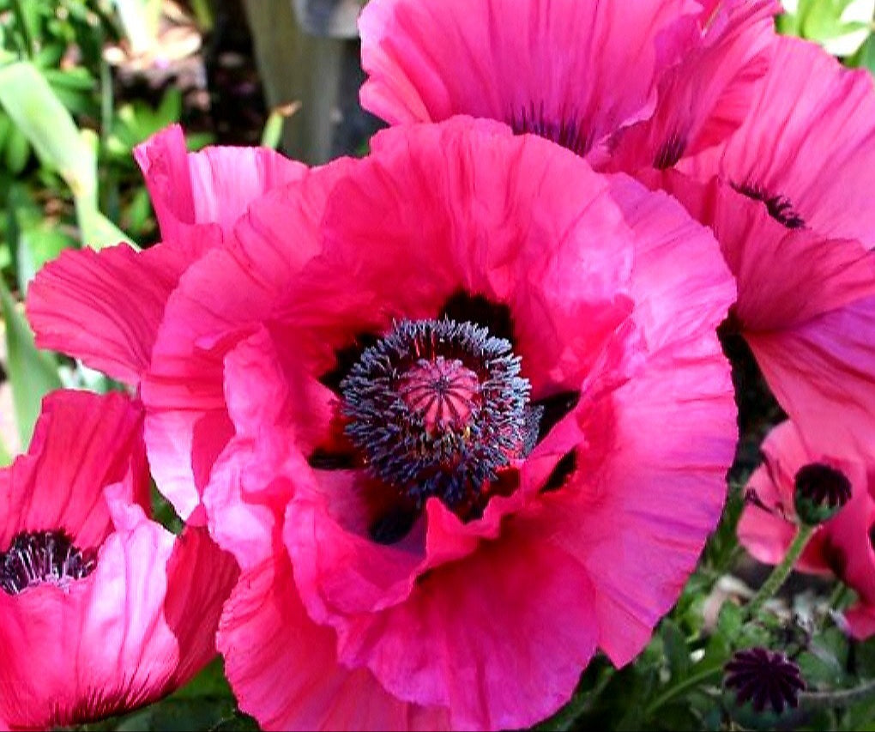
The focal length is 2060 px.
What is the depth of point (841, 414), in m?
0.450
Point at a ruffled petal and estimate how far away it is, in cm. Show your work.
Position in the image: (218, 329)
Edge pixels: (155, 478), (325, 166)
Size in the image = √((325 − 155)² + (478 − 166)²) = 355 px
Physical size ≈ 7.0 cm
Distance from the camera = focal length × physical size / size in the image = 2060 × 7.0 / 355 = 40.6 cm
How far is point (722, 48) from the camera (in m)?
0.442
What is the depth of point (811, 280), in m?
0.444
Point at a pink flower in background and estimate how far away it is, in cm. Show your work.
Position in the image: (142, 283)
Edge pixels: (61, 351), (248, 148)
Size in the image = √((248 − 61)² + (351 − 148)²) = 276 px
Physical size ≈ 5.9 cm
Distance from the camera = focal length × physical size / size in the image = 2060 × 5.9 / 276 = 44.0 cm
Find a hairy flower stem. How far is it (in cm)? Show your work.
Position in the image: (780, 571)
Edge pixels: (746, 619), (811, 526)
Size in the image = √((811 − 746)² + (619 − 526)²) = 113 px
Physical size ≈ 3.1 cm
Distance from the camera = focal length × physical size / size in the image = 2060 × 3.1 / 113 = 56.5 cm
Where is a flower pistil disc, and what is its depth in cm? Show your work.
Position in the image: (438, 408)
Edge pixels: (340, 389), (531, 429)
Size in the image = √((531 − 340)² + (429 − 389)²) = 195 px
Physical size ≈ 4.4 cm
Distance from the camera = focal length × physical size / size in the image = 2060 × 4.4 / 195 = 46.5 cm
